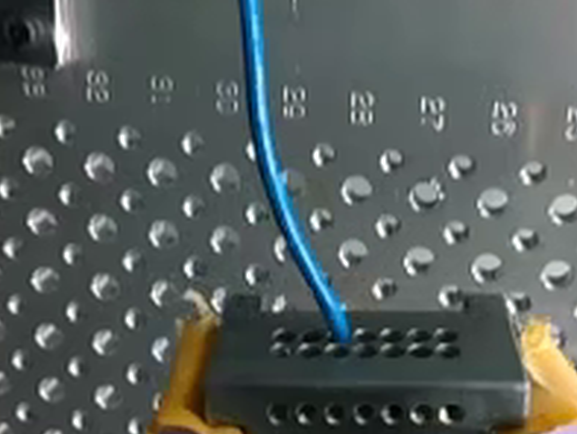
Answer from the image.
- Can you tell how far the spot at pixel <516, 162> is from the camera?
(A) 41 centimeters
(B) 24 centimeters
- B
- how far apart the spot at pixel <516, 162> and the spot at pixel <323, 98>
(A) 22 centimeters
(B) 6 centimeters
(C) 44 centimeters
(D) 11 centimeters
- B
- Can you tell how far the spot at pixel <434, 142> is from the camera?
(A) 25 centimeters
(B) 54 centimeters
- A
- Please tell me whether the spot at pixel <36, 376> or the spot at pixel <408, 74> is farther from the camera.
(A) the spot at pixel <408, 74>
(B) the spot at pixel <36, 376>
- B
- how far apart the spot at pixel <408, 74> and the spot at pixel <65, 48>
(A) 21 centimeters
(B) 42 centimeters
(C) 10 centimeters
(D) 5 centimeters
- C
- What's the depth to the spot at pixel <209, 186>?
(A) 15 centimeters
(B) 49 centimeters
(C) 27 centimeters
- C
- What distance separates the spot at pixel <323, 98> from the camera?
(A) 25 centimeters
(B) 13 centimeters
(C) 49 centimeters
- A
